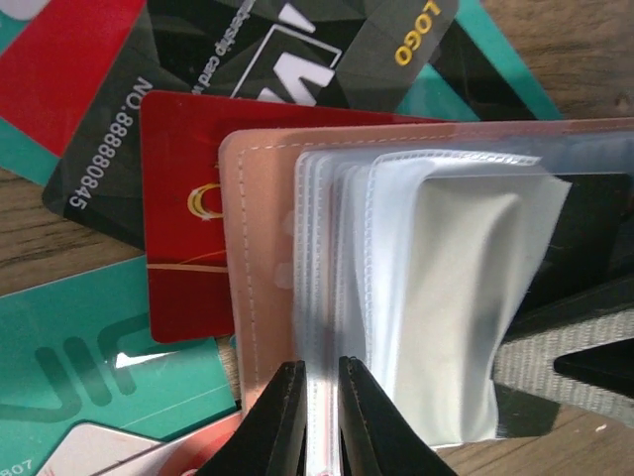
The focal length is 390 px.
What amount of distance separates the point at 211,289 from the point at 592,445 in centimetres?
25.3

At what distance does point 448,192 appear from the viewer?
0.09 metres

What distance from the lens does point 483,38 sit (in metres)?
0.10

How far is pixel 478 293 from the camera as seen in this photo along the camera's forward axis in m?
0.10

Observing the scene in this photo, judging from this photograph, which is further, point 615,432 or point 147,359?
point 615,432

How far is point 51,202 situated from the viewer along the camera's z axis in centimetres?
7.3

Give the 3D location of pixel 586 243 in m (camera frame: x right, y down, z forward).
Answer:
(0.070, 0.001, 0.102)

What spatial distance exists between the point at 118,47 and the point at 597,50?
0.432ft

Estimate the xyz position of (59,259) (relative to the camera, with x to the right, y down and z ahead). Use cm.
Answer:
(-5.2, 0.4, 7.7)

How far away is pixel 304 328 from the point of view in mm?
93

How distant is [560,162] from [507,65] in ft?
0.10

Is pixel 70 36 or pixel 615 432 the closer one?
pixel 70 36

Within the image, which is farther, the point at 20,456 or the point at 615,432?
the point at 615,432

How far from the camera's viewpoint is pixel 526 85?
109 millimetres

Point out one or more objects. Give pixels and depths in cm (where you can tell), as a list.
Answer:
- teal card [69, 367]: 8.5 cm
- card holder [260, 248]: 8.7 cm
- black card [258, 59]: 7.8 cm
- red card [178, 248]: 8.4 cm
- clear sleeves [396, 258]

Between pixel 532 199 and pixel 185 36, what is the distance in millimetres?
85

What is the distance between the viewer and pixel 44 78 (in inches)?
2.59

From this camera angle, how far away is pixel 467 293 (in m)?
0.10
